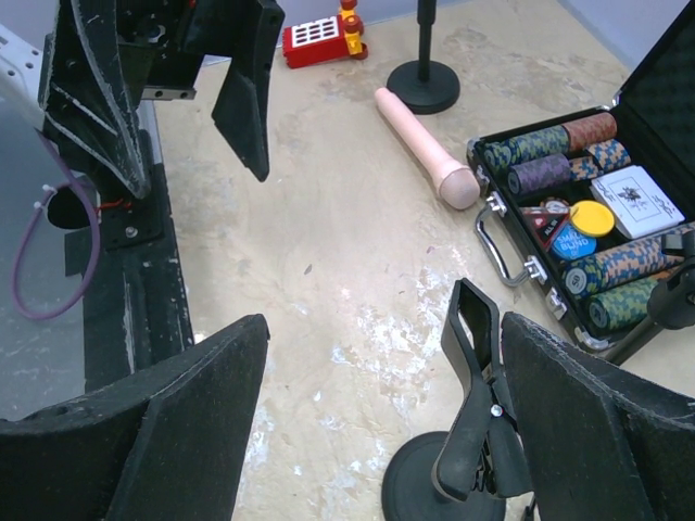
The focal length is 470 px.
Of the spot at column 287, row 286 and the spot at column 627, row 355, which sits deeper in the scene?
spot at column 287, row 286
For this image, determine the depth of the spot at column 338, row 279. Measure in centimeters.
54.4
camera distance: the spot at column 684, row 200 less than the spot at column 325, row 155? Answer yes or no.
yes
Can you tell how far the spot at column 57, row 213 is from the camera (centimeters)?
62.5
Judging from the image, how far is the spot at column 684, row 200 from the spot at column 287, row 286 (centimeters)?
47.3
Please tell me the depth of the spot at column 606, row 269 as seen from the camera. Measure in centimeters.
46.4
